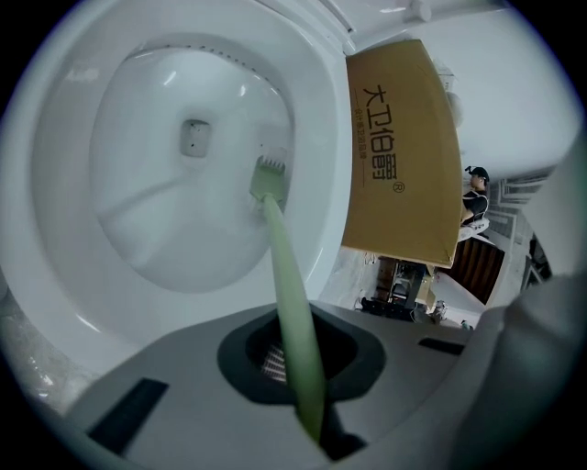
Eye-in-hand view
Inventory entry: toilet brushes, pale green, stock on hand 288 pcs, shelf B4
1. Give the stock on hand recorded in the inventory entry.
288 pcs
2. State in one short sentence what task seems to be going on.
A toilet bowl seems to be getting scrubbed with a brush.
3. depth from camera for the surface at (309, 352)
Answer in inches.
Approximately 2.8 inches.
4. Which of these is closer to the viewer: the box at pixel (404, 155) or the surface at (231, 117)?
The surface at (231, 117).
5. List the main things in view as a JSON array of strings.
["white toilet bowl", "pale green brush", "cardboard box with Chinese characters", "person in a dark cap", "grey and black gripper"]
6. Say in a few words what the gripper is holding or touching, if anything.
A pale green brush
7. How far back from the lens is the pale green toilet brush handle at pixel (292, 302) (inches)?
Approximately 3.5 inches.
